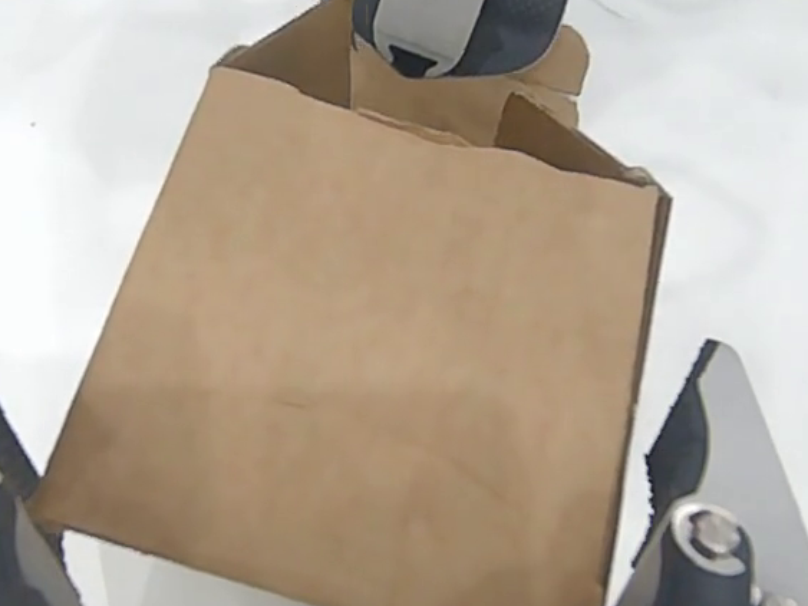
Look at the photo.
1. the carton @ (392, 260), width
roughly 7.9 centimeters
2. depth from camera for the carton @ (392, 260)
About 10.3 centimeters from the camera.
